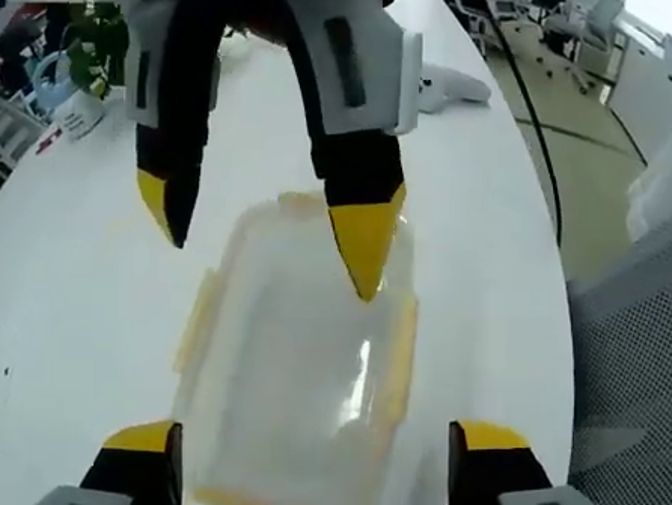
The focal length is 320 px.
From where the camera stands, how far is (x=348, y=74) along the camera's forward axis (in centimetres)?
7.5

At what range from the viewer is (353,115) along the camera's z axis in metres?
0.081

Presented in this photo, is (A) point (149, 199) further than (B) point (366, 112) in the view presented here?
Yes

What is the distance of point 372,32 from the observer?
0.219 feet

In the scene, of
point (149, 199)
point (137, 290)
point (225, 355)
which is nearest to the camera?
point (149, 199)

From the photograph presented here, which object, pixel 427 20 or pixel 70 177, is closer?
pixel 70 177

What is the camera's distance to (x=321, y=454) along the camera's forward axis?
176 millimetres

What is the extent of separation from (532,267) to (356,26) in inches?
9.55

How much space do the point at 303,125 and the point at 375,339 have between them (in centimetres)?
26.9

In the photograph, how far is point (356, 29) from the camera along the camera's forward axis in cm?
6.7

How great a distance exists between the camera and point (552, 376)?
0.603 ft

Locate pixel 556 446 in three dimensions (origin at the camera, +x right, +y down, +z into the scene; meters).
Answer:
(0.159, 0.133, 0.154)

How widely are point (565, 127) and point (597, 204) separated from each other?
2.180ft

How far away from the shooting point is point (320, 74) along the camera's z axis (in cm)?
7.6

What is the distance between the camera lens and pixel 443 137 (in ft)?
1.084

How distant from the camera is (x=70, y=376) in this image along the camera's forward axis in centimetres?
21.5

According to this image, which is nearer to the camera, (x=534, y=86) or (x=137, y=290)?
(x=137, y=290)

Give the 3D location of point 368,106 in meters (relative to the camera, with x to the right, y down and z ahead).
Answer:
(0.009, -0.039, 0.079)

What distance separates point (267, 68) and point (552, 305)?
53.8 cm

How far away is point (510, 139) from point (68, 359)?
1.793ft

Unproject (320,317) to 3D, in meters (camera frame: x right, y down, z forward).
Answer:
(-0.012, 0.047, 0.230)

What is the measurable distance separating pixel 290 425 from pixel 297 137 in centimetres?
29.6

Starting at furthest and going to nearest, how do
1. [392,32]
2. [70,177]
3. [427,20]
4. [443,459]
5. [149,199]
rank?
[427,20] → [70,177] → [443,459] → [149,199] → [392,32]
